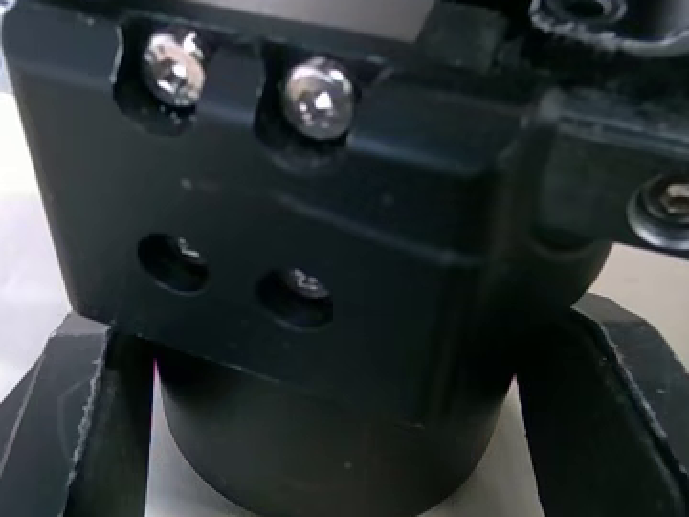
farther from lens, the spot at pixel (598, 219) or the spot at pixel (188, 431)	spot at pixel (188, 431)
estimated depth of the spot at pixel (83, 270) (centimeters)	6.6
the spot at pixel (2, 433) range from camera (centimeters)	6.2
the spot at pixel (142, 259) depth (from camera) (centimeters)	6.3
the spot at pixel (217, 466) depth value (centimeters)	8.5
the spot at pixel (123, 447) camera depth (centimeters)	6.9
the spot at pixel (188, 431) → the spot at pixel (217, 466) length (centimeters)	0.5
